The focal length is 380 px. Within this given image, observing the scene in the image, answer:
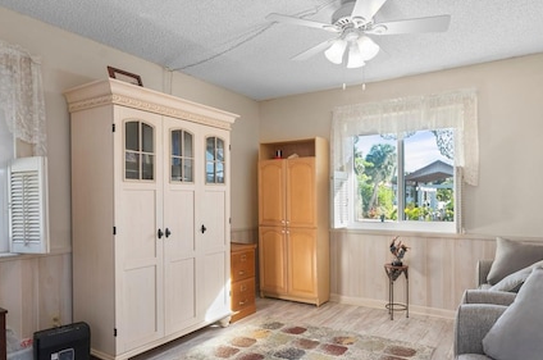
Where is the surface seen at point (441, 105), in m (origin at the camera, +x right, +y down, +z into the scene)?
(1.73, -0.75, 3.82)

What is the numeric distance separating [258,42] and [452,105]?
2.03 meters

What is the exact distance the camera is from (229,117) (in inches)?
147

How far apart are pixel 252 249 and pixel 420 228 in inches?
72.1

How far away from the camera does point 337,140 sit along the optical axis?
4435 mm

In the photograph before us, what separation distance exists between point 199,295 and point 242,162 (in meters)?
1.96

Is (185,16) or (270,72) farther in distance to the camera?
(270,72)

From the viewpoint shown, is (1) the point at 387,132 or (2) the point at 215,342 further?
(1) the point at 387,132

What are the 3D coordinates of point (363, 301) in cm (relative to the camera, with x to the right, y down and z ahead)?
(105, 139, 421)

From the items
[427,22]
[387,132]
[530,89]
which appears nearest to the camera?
[427,22]

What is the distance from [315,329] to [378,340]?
1.92 ft

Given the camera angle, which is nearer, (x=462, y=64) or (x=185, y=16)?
(x=185, y=16)

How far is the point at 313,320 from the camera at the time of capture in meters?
3.71

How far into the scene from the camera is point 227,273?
3648 mm

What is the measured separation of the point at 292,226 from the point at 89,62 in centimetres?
257

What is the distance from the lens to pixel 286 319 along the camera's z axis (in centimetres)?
375

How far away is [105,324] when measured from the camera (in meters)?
2.73

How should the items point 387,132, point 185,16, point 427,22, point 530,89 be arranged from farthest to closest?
point 387,132
point 530,89
point 185,16
point 427,22

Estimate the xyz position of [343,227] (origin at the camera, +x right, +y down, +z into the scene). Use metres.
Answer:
(0.85, 0.56, 4.38)

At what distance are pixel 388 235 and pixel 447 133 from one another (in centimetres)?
122

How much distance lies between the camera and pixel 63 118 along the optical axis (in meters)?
3.02

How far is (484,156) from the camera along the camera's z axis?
3.64m

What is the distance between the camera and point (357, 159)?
443cm
